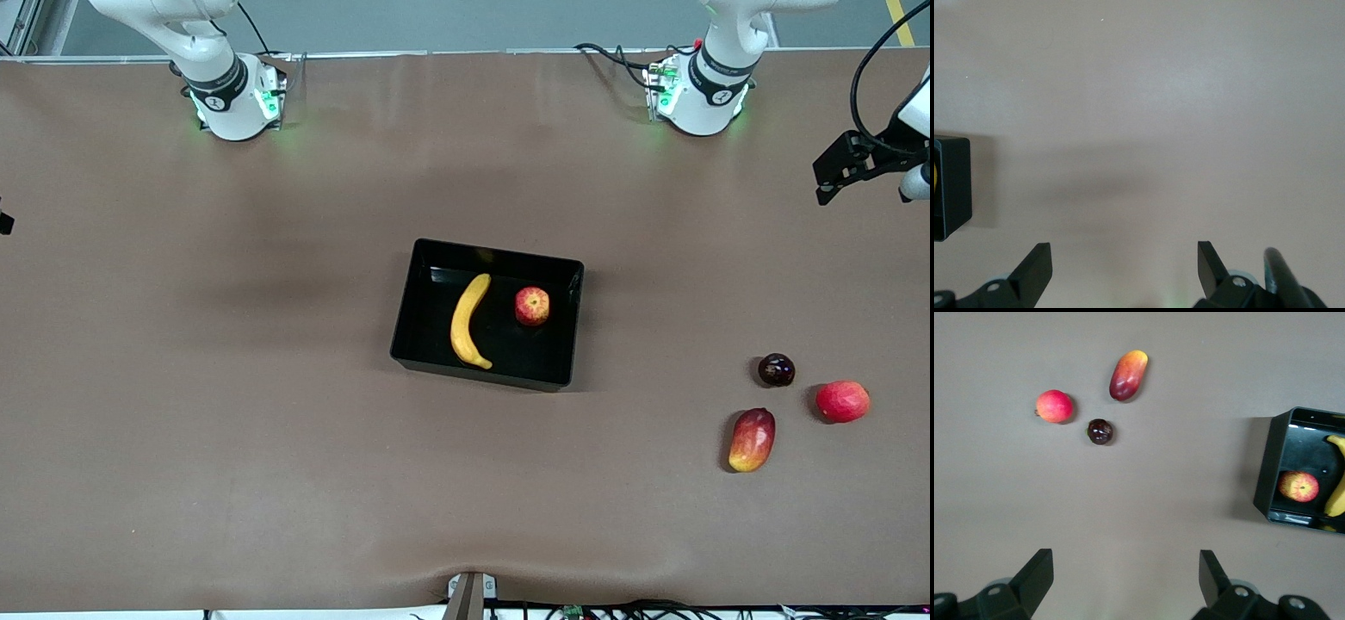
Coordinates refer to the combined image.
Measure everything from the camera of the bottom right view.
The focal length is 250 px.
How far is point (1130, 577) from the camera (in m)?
0.657
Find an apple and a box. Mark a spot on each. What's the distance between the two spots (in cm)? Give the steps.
Apple: at (1299, 486), depth: about 53.7 cm
Box: at (1267, 473), depth: about 55.9 cm
Offset across the image: about 6.6 cm
Depth offset = 55.9 - 53.7 = 2.2 cm
Straight-line distance = sqrt(offset across the image^2 + depth offset^2) = sqrt(6.6^2 + 2.2^2) = 7.0 cm
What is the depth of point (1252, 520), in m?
0.619
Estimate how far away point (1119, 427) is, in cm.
61.3
